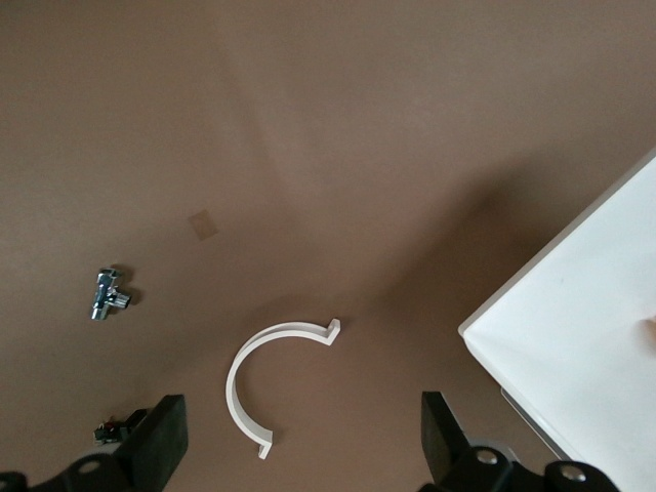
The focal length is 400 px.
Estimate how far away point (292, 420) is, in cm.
50.3
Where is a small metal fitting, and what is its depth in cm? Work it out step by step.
Pixel: (108, 292)
Opposite edges: (95, 292), (130, 299)
Span in the image = √((130 - 95)² + (299 - 292)²) = 36 px
Physical span ≈ 3.7 cm
Distance = focal length · physical span / span in the image = 400 · 3.7 / 36 = 41.1 cm
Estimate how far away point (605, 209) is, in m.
0.270
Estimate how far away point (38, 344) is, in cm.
45.3
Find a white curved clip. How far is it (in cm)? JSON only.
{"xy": [231, 392], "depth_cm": 47.0}
